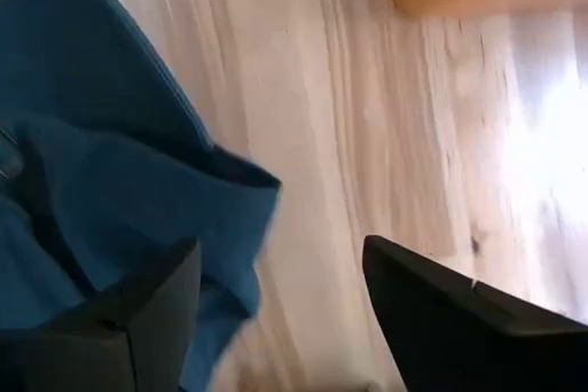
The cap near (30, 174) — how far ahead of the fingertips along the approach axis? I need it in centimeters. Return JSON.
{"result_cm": 7.1}
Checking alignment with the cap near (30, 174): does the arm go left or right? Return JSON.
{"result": "left"}
